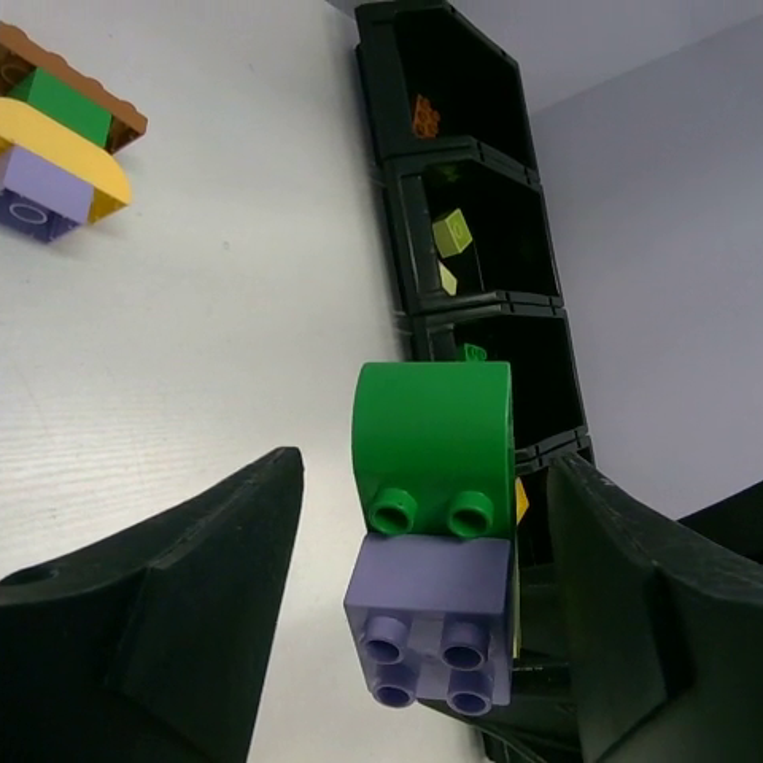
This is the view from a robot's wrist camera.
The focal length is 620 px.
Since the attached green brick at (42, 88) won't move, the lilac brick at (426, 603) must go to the left in the image to meet it.
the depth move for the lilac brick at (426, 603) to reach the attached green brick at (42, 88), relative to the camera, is farther
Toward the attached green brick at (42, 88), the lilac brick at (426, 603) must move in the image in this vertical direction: up.
